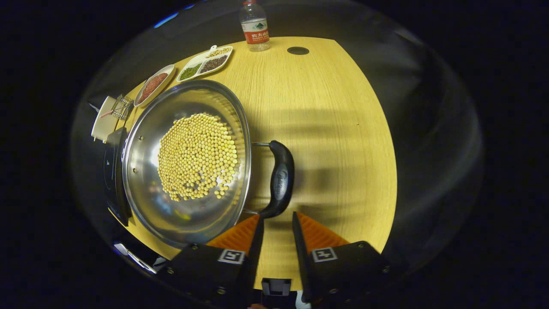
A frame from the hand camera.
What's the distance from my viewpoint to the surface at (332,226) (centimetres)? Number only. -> 15.7
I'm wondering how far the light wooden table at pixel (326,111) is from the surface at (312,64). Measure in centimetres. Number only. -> 15.0
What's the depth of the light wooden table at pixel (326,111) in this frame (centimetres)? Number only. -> 19.6
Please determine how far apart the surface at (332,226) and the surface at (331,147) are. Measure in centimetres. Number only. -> 12.7
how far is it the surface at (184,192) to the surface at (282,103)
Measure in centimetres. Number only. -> 24.4
